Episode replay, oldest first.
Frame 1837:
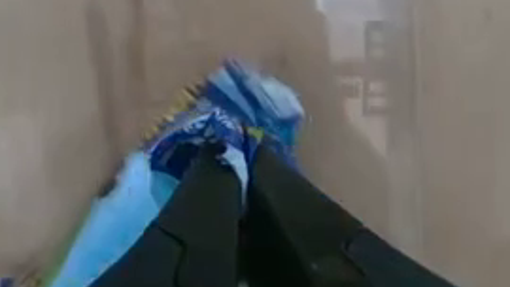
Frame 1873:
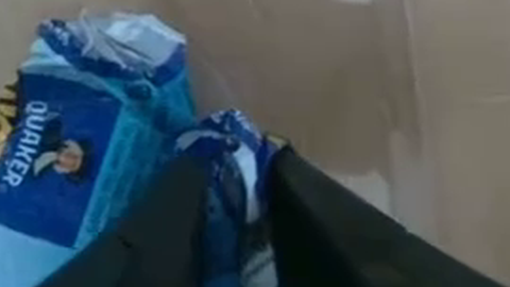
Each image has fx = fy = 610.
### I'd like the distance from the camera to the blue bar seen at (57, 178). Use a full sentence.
The blue bar seen at (57, 178) appears at a camera distance of 3.8 inches.

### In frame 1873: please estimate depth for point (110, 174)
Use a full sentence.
The camera's distance to point (110, 174) comes out to 3.8 inches.

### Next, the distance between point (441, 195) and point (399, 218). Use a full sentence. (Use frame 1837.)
The distance separating point (441, 195) and point (399, 218) is roughly 0.6 inches.

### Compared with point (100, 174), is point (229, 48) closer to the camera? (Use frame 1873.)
No.

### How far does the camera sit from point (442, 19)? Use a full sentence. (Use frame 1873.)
The z-distance from the camera to point (442, 19) is 4.8 inches.

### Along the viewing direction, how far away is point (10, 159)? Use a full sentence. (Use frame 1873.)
The distance from the camera to point (10, 159) is 3.8 inches.

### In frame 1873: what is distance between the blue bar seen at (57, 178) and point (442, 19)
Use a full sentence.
The straight-line distance between the blue bar seen at (57, 178) and point (442, 19) is 3.1 inches.

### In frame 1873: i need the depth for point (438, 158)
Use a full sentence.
Judging by eye, point (438, 158) is 5.2 inches from the camera.

